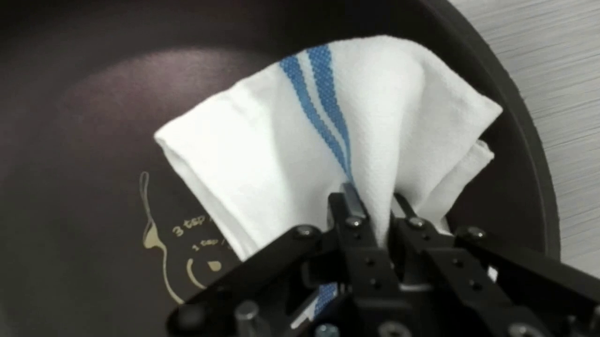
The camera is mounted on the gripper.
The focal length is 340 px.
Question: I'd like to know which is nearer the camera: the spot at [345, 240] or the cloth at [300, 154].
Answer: the spot at [345, 240]

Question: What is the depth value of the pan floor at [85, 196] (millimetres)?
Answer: 185 mm

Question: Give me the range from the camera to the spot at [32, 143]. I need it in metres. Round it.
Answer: 0.18 m

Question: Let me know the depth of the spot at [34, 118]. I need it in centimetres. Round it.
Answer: 18 cm

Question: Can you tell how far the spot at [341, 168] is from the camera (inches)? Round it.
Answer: 6 in

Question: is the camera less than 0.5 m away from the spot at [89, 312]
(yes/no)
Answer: yes

